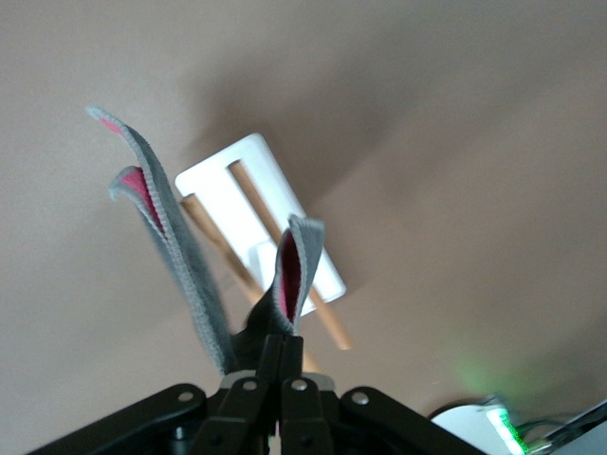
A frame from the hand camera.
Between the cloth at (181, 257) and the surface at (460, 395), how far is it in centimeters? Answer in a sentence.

That's roughly 62.4 centimeters.

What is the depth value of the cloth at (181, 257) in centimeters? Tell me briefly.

Estimated at 16.6 centimeters.

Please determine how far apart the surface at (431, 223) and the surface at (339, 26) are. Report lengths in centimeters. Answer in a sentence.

It comes to 26.1 centimeters.

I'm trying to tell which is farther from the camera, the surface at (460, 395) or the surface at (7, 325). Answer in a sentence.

That would be the surface at (460, 395).

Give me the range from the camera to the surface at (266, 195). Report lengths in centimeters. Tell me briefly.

Approximately 42.4 centimeters.

